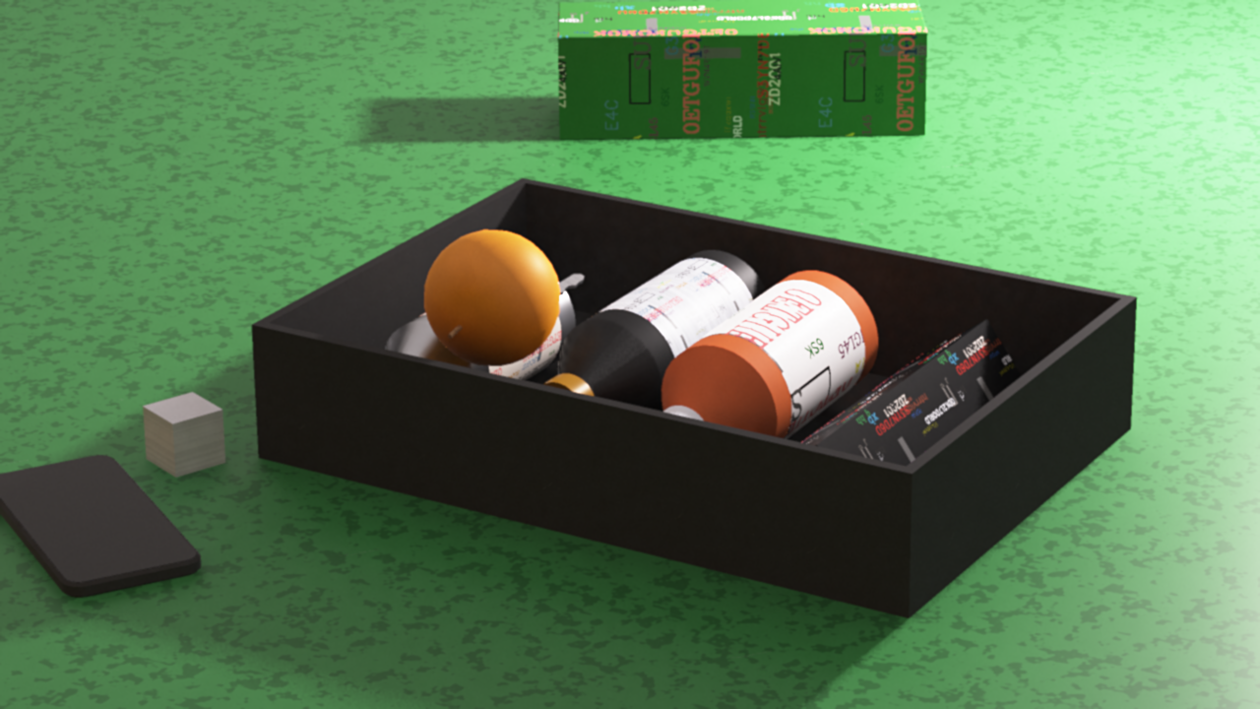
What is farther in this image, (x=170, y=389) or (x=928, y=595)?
(x=170, y=389)

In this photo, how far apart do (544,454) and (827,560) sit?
160 mm

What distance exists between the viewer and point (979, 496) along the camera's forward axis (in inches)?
69.65

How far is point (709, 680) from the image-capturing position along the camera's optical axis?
5.464 feet

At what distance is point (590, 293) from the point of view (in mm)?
2077

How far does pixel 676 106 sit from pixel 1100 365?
0.562 meters

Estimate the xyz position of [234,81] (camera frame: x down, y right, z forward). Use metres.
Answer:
(-0.187, -0.271, 2.497)

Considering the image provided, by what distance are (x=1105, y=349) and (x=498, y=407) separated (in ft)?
1.046

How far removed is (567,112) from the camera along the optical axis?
7.767 ft

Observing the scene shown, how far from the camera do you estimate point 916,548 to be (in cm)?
171.5

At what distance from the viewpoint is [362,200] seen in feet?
7.452

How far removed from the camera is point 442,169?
2.323 meters

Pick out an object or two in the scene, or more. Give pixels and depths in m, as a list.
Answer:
- phone (94, 527): 1.807 m
- box (741, 69): 2.358 m

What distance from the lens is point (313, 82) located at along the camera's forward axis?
8.182 ft

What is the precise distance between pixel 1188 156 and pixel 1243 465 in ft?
1.603

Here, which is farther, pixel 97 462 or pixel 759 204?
pixel 759 204

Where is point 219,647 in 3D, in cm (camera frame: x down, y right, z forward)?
(13.7, -19.2, 170.2)

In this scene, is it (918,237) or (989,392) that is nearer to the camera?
(989,392)
